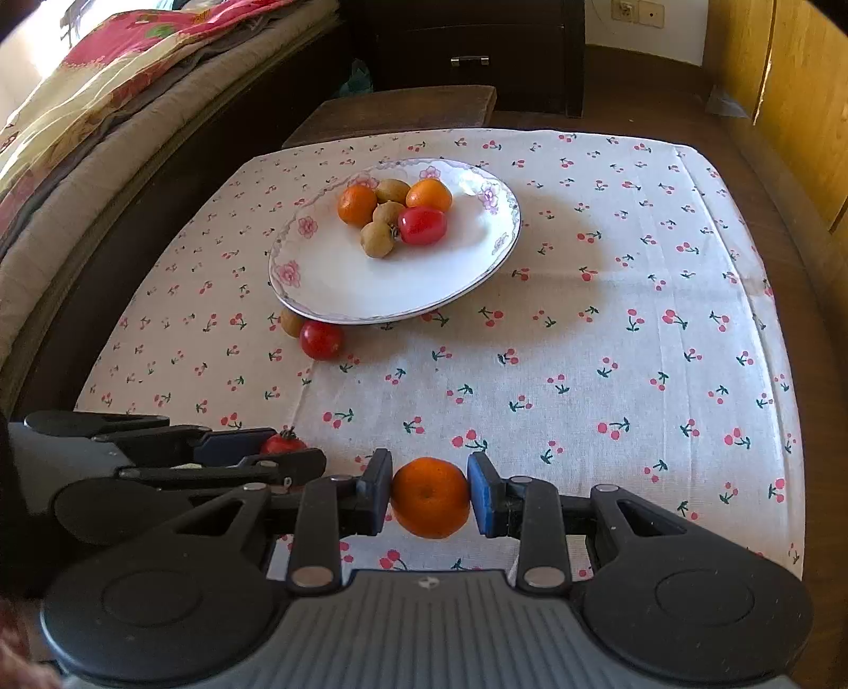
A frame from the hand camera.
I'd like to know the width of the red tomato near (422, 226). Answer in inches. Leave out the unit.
1.3

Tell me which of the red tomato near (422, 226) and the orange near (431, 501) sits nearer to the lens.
orange

